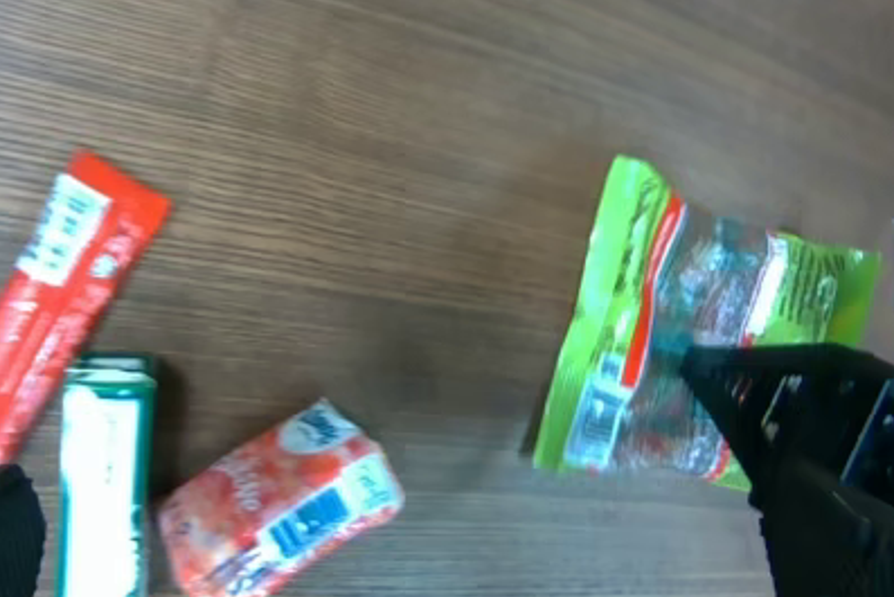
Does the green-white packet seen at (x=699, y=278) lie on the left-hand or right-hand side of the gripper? right
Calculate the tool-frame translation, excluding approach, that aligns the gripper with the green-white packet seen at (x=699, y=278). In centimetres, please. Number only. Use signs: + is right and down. [14, 10]
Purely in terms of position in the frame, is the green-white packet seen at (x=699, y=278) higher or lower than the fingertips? higher
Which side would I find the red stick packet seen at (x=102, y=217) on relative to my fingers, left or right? left
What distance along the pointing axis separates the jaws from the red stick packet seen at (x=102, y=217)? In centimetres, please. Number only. 15
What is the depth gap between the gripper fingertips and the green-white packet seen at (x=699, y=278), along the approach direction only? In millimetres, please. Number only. 245
